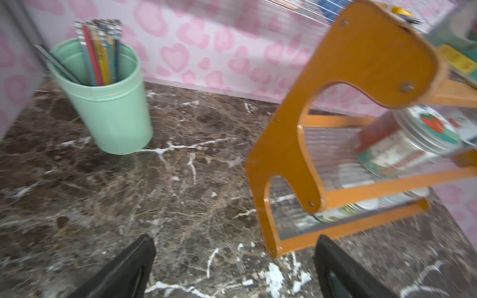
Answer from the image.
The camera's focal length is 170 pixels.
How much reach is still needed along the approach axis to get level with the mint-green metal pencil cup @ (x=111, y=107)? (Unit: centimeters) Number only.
17.1
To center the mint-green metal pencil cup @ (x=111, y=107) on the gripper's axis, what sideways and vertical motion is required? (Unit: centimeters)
left: 17.0; up: 3.1
